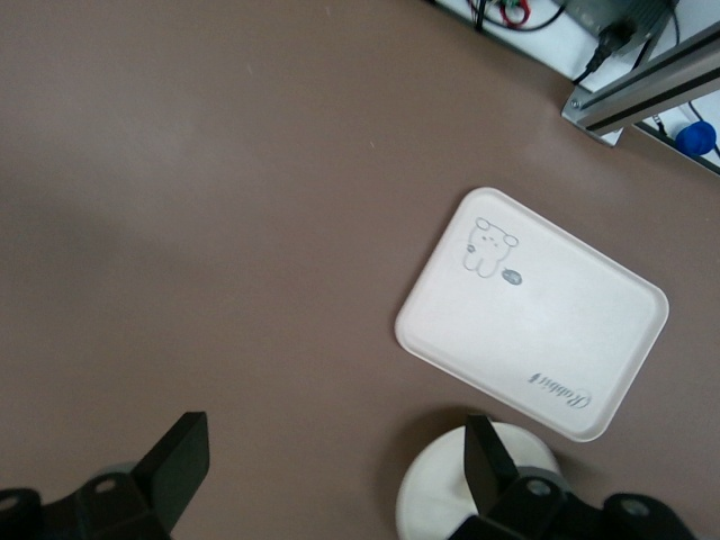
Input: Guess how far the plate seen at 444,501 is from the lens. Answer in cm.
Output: 54.2
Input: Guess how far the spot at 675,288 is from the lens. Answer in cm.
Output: 55.8
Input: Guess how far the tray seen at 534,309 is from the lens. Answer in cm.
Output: 53.7
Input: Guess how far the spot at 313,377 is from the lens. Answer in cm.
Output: 52.0
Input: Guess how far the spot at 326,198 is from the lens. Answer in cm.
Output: 51.0
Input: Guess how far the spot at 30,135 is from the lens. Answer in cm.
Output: 47.3
